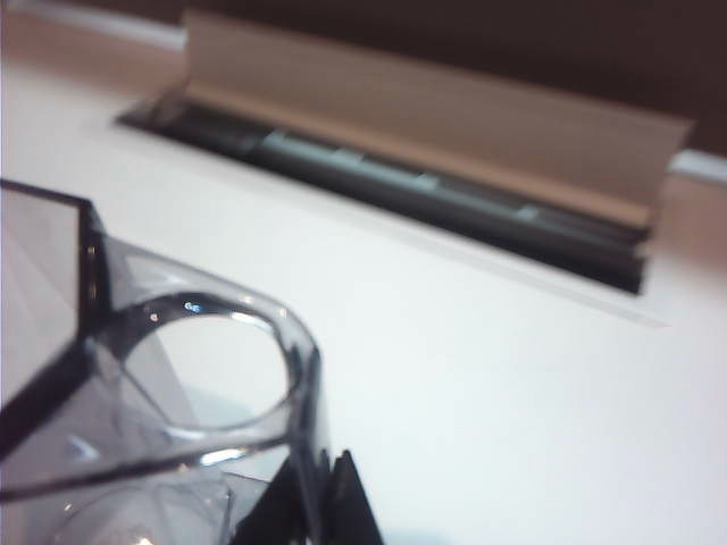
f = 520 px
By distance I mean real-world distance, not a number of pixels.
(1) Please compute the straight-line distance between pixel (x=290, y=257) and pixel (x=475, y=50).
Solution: Measured in 3D, the distance from pixel (x=290, y=257) to pixel (x=475, y=50) is 7.4 inches.
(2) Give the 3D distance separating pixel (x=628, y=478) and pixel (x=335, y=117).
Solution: The vector from pixel (x=628, y=478) to pixel (x=335, y=117) has a length of 11.9 inches.
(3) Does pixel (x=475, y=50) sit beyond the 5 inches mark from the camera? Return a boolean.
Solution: true
